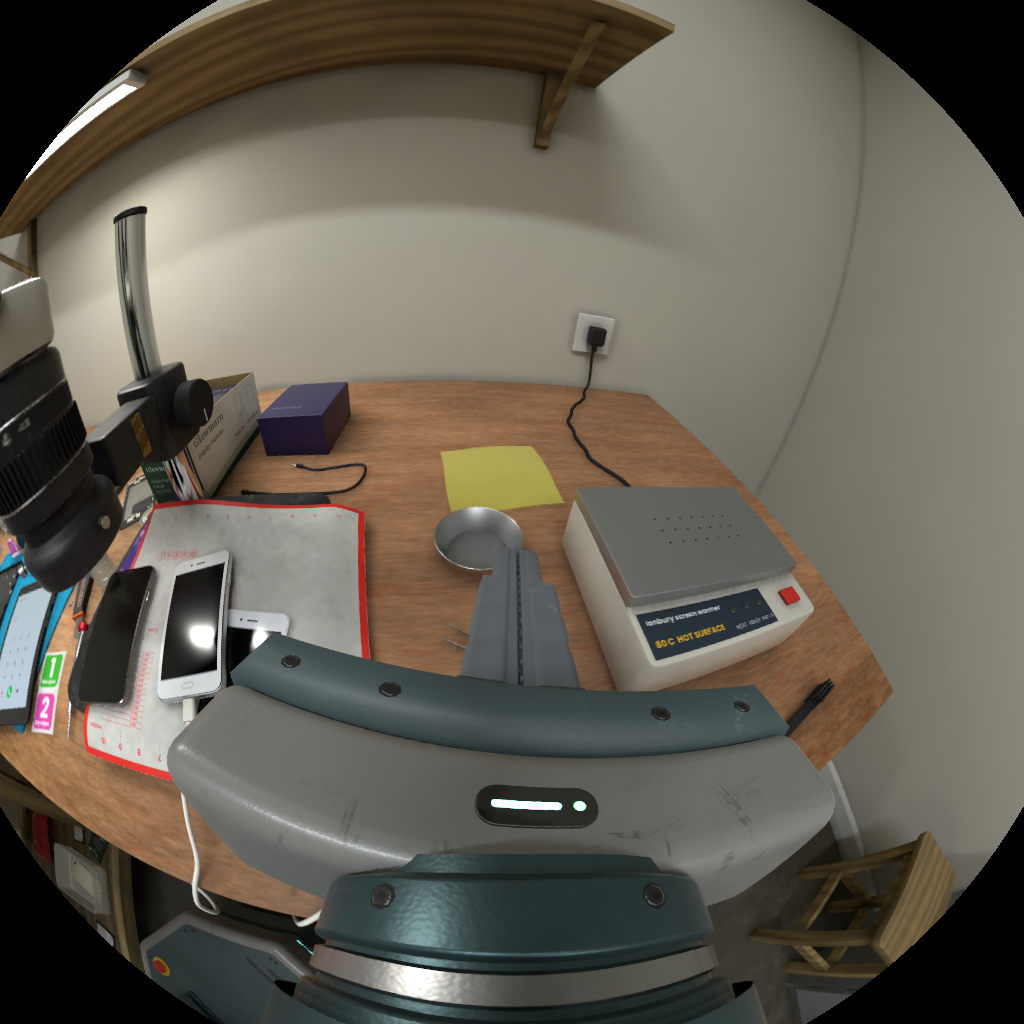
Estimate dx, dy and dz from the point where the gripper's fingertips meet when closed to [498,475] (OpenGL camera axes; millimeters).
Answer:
(-18, 77, -225)

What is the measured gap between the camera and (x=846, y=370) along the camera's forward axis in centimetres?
67.1

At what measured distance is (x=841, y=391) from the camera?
707 millimetres

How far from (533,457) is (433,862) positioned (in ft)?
1.512

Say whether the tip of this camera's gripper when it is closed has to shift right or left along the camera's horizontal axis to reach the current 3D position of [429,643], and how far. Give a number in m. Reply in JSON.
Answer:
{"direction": "left", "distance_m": 0.064}

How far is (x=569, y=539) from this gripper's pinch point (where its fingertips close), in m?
0.129

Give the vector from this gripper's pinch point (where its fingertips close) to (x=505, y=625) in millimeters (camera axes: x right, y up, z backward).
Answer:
(-4, -6, 89)

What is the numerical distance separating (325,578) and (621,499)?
0.257 metres

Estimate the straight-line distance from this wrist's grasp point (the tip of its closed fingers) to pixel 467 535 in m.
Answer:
0.147

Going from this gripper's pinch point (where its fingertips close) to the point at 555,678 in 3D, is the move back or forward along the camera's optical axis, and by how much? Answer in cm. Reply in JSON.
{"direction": "back", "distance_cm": 11.4}

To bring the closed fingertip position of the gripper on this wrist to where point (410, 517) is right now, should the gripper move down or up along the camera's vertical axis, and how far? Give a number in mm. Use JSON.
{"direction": "up", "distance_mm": 27}

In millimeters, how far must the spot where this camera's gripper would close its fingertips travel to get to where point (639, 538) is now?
113

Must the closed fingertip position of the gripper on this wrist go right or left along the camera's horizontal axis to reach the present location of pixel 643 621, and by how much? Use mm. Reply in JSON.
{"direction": "right", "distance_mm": 85}

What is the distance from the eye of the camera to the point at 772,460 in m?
1.027

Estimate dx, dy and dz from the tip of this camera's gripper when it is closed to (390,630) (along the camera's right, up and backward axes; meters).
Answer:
(-0.096, -0.059, -0.049)

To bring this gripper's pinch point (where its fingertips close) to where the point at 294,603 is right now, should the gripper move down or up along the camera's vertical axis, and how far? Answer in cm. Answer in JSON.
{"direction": "down", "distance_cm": 3.7}

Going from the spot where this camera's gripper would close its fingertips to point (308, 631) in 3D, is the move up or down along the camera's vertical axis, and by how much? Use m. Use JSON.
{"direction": "down", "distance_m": 0.053}

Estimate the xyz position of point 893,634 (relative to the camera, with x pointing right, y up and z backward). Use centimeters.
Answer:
(106.2, -34.1, -53.2)

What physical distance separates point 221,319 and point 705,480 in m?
0.949

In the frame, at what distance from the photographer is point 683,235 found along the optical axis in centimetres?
53.3
